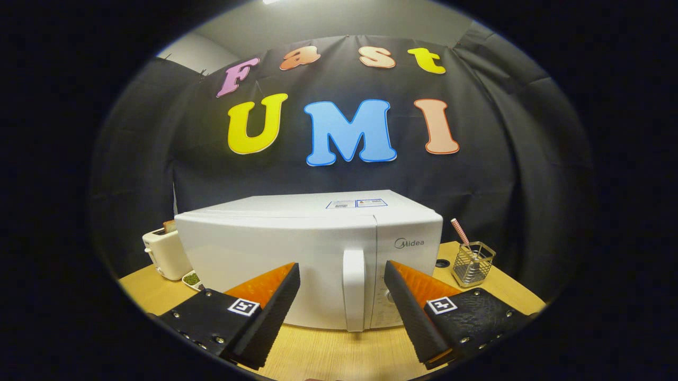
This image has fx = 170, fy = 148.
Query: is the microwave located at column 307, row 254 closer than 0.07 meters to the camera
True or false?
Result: false
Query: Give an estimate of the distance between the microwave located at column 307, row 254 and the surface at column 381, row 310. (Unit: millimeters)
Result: 137 millimeters
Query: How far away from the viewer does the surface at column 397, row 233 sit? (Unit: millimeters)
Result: 160 millimeters
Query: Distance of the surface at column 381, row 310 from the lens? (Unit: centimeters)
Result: 17.9 centimeters
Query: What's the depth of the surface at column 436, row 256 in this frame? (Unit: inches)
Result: 6.3 inches
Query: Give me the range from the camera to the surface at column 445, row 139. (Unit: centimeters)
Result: 55.3 centimeters
